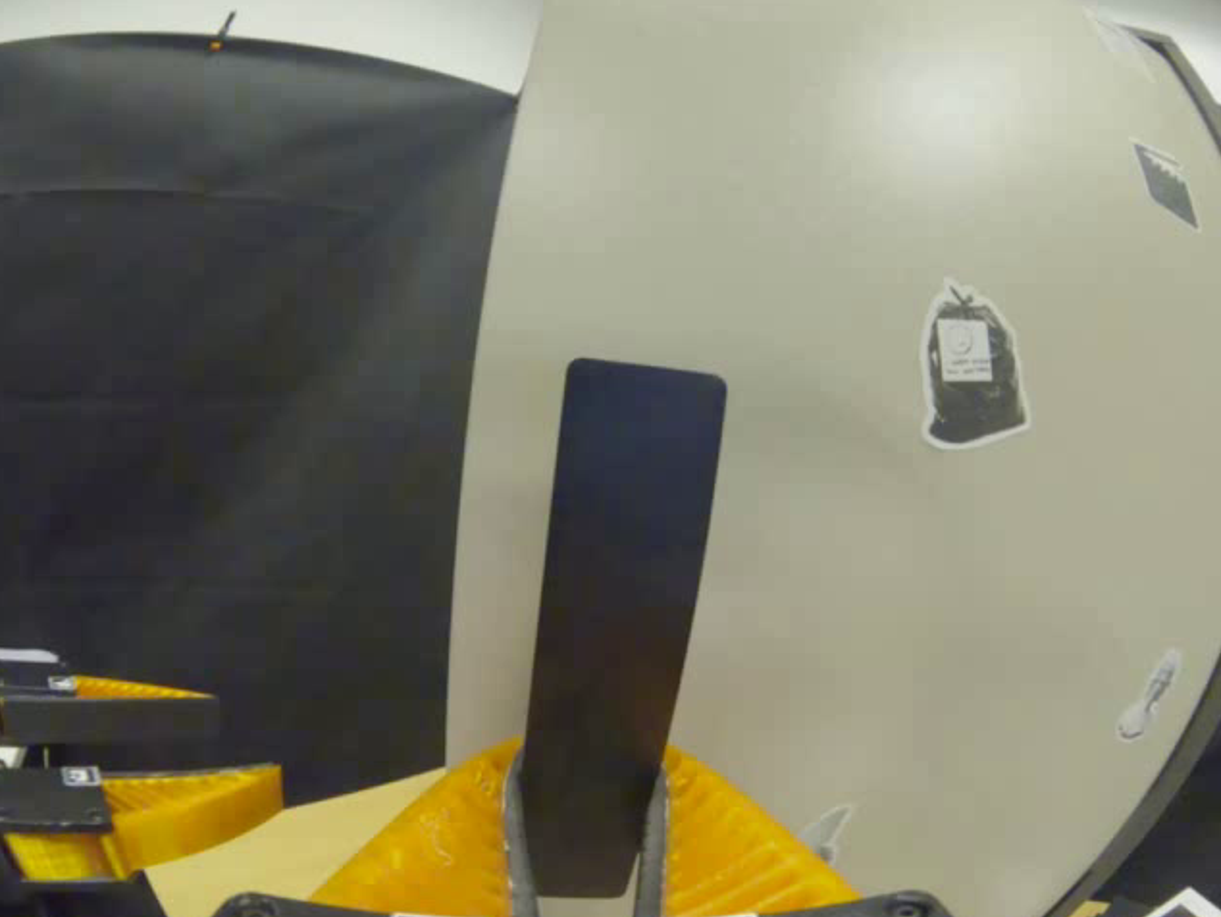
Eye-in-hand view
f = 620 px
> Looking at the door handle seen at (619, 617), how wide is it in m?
I'd put it at 0.029 metres.
